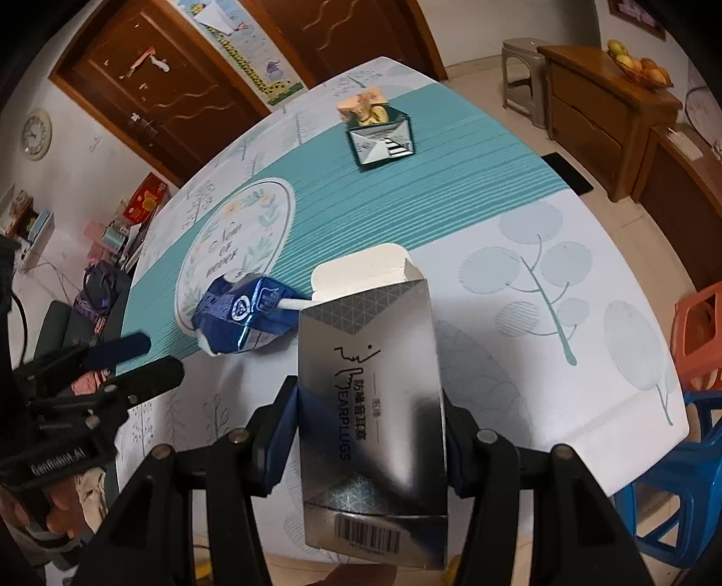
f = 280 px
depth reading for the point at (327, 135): 28.0 centimetres
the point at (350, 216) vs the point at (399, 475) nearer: the point at (399, 475)
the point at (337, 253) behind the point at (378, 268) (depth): 6.7 centimetres
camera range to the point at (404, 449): 8.0 centimetres
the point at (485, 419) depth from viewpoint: 11.7 centimetres
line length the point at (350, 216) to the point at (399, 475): 18.2 centimetres
